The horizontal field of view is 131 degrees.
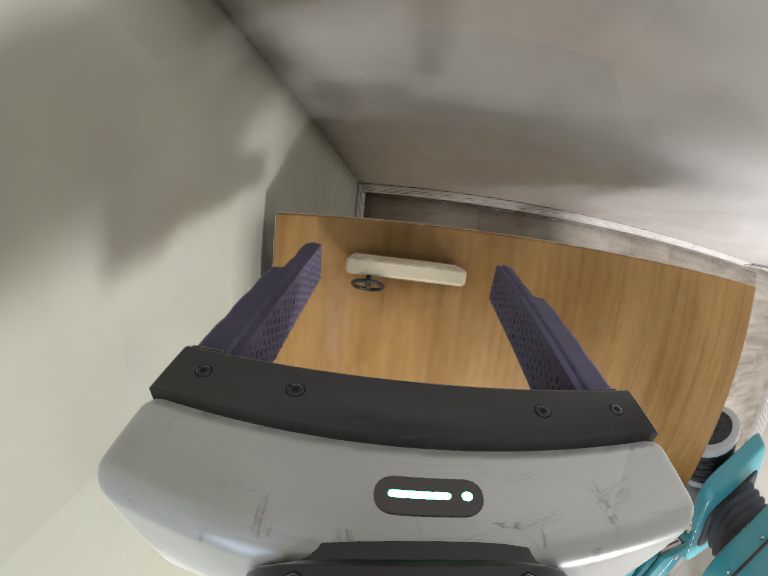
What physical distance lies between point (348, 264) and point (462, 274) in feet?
0.266

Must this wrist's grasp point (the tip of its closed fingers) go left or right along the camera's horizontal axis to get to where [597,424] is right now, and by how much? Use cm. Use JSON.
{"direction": "right", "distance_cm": 3.7}

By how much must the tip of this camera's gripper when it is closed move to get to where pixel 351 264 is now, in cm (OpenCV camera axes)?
(-3.8, -0.6, 2.7)

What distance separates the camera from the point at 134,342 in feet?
0.431

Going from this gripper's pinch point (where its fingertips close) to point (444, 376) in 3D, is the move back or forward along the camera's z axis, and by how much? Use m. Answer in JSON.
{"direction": "forward", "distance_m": 0.079}

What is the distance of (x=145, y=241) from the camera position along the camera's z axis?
0.444ft

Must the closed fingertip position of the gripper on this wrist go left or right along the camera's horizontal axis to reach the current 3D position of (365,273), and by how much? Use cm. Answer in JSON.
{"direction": "left", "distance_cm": 2.8}

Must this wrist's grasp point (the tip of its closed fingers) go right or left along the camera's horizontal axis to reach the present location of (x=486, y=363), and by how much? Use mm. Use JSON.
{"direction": "right", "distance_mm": 76}

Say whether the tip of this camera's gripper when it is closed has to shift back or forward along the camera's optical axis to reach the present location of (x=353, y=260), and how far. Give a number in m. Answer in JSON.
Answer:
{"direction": "forward", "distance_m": 0.026}

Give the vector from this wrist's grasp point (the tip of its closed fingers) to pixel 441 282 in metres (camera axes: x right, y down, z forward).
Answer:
(0.026, 0.006, 0.028)

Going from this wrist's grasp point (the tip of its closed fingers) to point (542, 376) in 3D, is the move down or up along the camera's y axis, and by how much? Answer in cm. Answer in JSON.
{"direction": "down", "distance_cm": 4.6}

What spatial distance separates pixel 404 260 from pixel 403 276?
0.020 meters

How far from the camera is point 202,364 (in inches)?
2.90

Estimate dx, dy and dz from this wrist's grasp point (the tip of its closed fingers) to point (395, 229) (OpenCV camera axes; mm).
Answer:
(-6, -37, 59)

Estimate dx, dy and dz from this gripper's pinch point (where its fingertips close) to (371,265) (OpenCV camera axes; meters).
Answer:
(-0.024, -0.005, 0.027)

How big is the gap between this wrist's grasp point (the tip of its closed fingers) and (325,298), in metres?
0.097

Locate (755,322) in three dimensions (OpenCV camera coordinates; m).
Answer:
(2.219, 0.206, 1.096)

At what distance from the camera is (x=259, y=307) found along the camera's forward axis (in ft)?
0.403

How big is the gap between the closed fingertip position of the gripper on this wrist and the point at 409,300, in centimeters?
7.2
